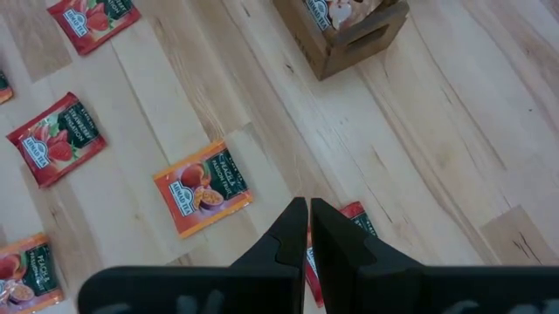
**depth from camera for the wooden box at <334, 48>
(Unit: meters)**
about 0.222 meters

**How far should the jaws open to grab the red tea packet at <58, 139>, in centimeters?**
about 7.3 centimeters

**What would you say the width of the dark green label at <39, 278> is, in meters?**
about 0.026 meters

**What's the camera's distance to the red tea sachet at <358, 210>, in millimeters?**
about 255 millimeters

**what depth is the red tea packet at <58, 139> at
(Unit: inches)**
about 10.7 inches

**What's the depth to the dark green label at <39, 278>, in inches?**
about 10.0 inches

